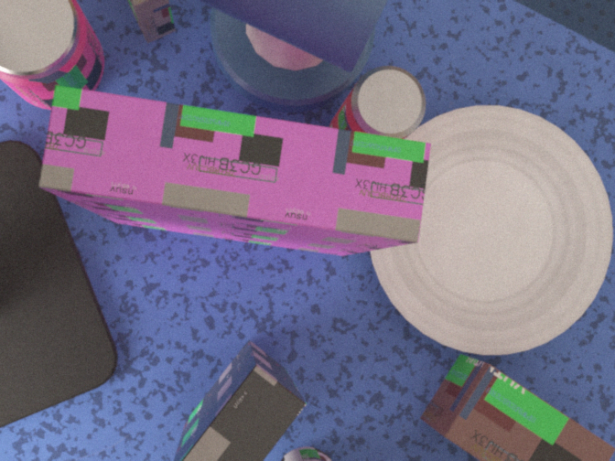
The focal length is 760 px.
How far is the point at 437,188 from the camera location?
2.174 ft

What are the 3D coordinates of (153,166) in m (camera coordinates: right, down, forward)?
(-0.078, -0.032, 0.379)

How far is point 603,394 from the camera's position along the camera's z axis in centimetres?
67.1

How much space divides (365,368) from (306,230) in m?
0.271

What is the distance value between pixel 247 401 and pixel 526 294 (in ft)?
1.011

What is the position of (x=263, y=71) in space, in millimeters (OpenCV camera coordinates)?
(-37, -131, 622)

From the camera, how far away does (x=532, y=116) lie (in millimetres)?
656

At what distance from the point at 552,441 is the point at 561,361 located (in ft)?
0.331

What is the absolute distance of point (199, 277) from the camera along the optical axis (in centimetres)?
64.1

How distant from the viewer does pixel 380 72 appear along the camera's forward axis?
530 mm

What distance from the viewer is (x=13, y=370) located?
0.611m

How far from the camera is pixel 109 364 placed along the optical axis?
24.38 inches

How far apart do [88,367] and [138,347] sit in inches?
1.72

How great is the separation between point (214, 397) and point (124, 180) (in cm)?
22.8

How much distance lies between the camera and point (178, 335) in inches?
25.05

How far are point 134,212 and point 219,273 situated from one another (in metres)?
0.184

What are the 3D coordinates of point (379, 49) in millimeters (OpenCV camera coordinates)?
(63, -159, 669)

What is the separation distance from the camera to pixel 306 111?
2.147 ft
